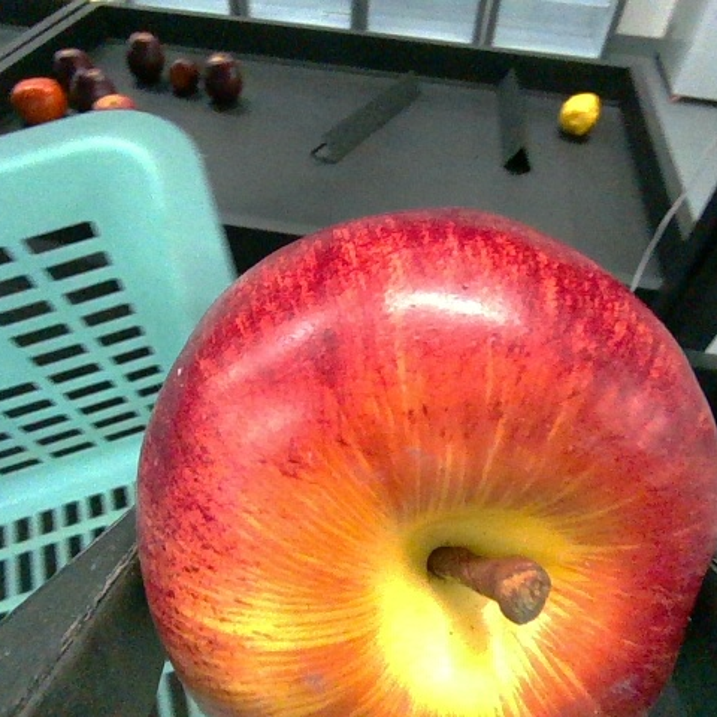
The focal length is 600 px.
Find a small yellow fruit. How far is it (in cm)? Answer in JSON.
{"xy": [578, 112], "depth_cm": 108.7}
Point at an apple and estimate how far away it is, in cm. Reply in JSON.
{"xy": [436, 478], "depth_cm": 6.4}
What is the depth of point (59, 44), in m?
1.132
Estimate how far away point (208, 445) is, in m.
0.064
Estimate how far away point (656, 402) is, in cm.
6.6
